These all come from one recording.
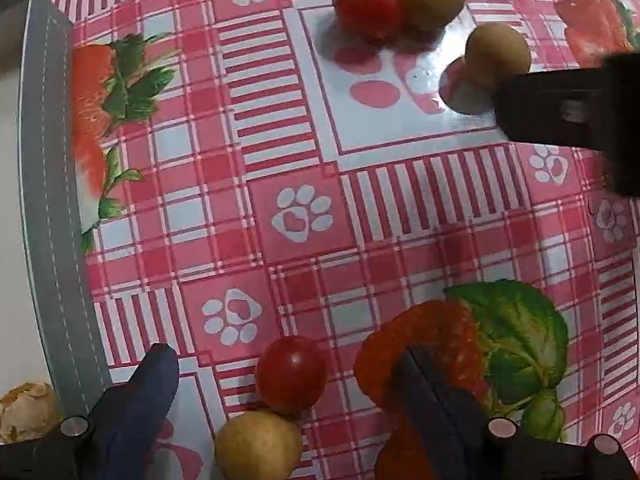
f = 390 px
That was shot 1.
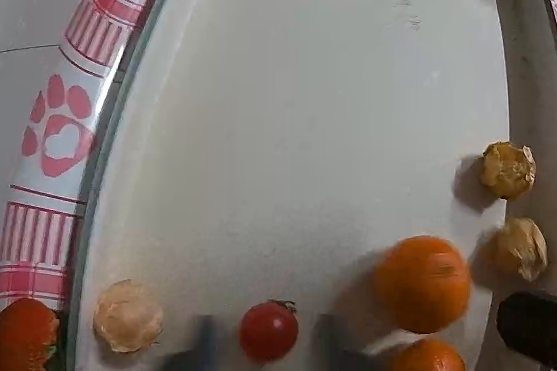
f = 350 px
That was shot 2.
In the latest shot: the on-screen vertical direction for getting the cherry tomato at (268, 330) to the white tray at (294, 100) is up
